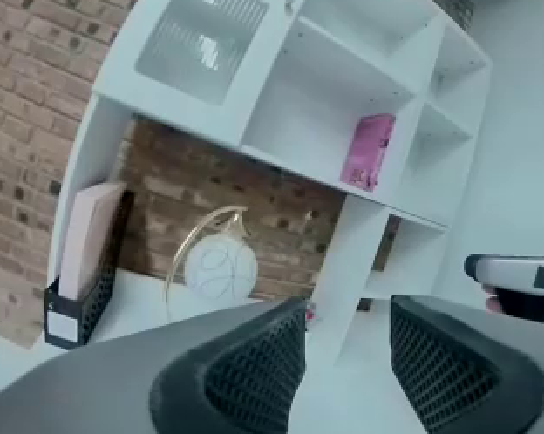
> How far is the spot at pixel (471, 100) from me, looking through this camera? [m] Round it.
0.70 m.
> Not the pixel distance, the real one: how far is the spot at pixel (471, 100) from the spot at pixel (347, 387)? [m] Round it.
1.02 m.
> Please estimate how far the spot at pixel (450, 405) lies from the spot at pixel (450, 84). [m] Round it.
1.13 m.
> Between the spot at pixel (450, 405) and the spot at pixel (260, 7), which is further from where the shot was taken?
The spot at pixel (260, 7).
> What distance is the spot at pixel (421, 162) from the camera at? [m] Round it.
0.88 m.
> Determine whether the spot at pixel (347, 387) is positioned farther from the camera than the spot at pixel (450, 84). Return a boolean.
False
